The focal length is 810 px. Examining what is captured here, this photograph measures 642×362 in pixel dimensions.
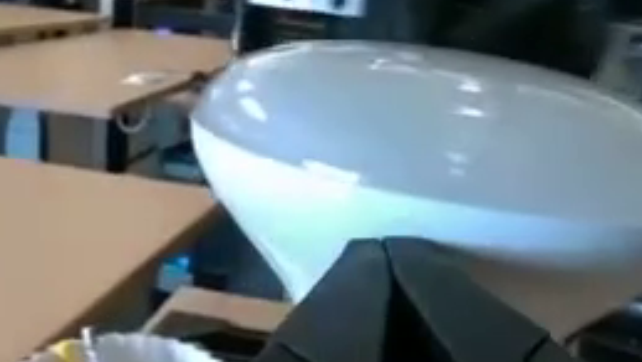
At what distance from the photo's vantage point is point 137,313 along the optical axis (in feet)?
3.009

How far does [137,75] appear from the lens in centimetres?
234.2

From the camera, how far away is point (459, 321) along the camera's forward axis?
79 millimetres

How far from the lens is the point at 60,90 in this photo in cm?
206.5

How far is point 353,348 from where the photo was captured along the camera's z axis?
73 millimetres

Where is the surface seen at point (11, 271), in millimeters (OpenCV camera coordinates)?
(-344, 99, 896)

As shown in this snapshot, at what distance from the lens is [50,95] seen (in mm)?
1990

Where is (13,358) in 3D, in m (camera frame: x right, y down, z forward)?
(-0.272, 0.156, 0.717)

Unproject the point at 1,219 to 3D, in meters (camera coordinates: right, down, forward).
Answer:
(-0.419, 0.049, 1.053)

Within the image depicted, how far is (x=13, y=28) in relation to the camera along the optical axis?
286.1 centimetres

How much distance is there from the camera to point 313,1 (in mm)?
271

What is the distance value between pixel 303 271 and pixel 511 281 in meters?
0.031

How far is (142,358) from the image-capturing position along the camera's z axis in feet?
1.522

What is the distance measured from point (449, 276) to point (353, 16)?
0.187 meters
